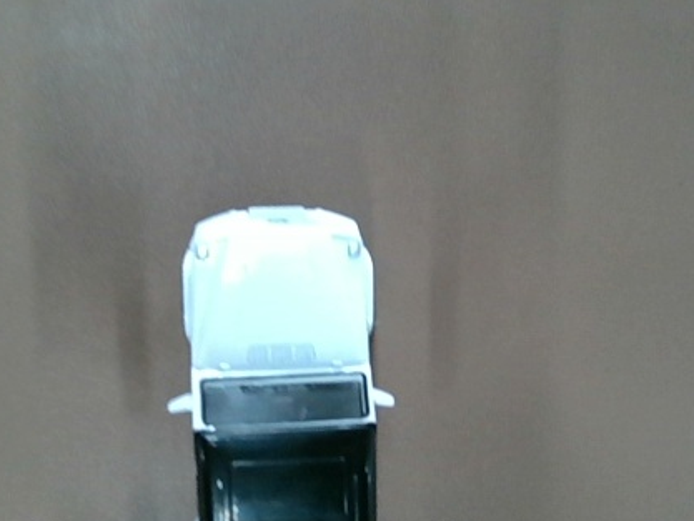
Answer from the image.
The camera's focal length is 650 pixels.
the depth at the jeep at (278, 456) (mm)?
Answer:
147
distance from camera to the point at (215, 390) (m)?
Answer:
0.15
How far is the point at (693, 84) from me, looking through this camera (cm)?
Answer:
21
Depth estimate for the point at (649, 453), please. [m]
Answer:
0.22
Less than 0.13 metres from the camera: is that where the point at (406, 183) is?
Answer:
nope
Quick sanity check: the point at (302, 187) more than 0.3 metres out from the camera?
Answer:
nope
